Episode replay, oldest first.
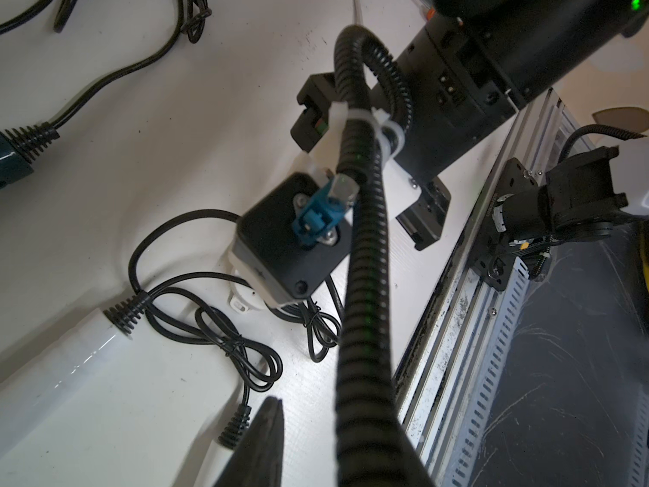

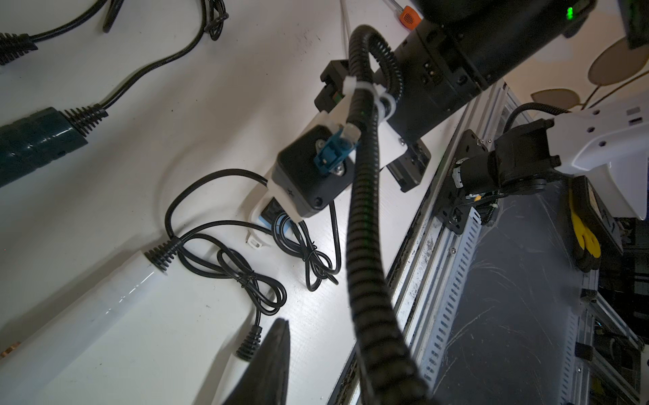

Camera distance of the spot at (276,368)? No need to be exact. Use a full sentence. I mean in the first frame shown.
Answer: The spot at (276,368) is at a depth of 25 centimetres.
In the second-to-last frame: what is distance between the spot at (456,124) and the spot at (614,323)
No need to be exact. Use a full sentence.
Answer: The estimated distance from the spot at (614,323) to the spot at (456,124) is 62 centimetres.
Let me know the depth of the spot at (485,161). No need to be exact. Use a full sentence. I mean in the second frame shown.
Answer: The photo places the spot at (485,161) at a depth of 38 centimetres.
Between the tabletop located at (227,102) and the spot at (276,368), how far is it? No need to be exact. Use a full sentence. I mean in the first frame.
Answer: The estimated distance from the tabletop located at (227,102) to the spot at (276,368) is 24 centimetres.
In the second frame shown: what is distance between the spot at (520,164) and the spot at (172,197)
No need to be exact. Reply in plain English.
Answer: Straight-line distance, the spot at (520,164) to the spot at (172,197): 45 centimetres.
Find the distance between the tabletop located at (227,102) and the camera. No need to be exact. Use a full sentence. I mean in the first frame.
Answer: The tabletop located at (227,102) sits 29 centimetres from the camera.
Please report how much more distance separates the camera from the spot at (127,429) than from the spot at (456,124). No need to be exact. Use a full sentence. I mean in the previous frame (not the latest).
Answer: Relative to the spot at (456,124), the spot at (127,429) is further back by 7 centimetres.
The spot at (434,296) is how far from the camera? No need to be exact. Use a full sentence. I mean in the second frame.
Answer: The distance between the lens and the spot at (434,296) is 36 centimetres.
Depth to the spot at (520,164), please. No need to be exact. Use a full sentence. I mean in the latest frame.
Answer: The camera depth at the spot at (520,164) is 32 centimetres.
